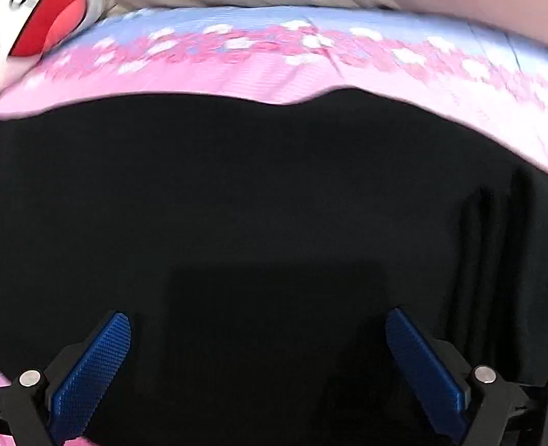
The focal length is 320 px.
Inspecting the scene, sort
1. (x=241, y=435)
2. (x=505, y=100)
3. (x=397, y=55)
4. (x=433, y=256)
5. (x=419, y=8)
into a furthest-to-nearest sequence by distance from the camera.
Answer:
(x=419, y=8), (x=397, y=55), (x=505, y=100), (x=433, y=256), (x=241, y=435)

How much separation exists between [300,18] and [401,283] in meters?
0.357

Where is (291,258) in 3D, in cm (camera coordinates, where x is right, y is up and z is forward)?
(0.7, -1.4, 12.7)

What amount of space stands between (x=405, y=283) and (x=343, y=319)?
0.097 ft

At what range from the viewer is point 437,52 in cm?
27.8

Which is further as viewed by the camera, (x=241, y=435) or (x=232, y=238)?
(x=232, y=238)

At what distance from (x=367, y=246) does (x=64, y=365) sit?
0.117 m

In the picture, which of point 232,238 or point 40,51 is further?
point 40,51

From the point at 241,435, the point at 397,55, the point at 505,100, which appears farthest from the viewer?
the point at 397,55

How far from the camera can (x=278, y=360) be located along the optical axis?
0.106 m

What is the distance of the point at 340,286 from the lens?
0.119 m

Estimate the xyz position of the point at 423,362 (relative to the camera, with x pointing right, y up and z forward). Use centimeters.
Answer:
(4.5, -4.2, 8.1)

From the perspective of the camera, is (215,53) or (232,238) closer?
(232,238)

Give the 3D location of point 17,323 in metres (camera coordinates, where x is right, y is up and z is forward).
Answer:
(-0.128, -0.052, 0.114)

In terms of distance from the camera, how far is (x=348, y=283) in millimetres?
120

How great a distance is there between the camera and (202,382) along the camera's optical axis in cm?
10.2

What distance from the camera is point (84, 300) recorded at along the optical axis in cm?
12.2

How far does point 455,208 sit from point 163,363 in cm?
14.3

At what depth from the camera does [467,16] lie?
0.971 ft

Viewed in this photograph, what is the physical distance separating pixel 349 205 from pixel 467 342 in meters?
0.079

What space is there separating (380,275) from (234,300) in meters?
0.059

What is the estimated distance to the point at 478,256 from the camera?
0.386ft

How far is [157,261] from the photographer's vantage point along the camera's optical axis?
0.131 m
